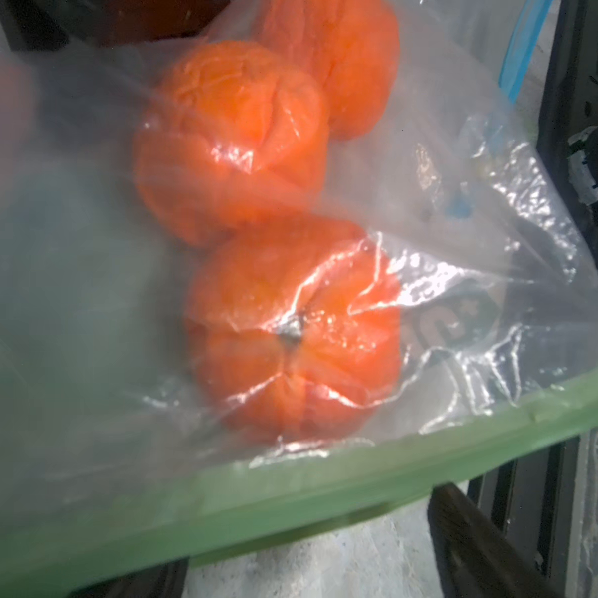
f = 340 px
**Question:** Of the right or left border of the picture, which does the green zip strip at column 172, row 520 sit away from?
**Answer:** right

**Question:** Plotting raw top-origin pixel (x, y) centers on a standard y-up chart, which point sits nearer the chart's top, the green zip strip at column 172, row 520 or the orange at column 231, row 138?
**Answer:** the green zip strip

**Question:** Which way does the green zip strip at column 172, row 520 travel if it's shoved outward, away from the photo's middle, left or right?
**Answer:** left

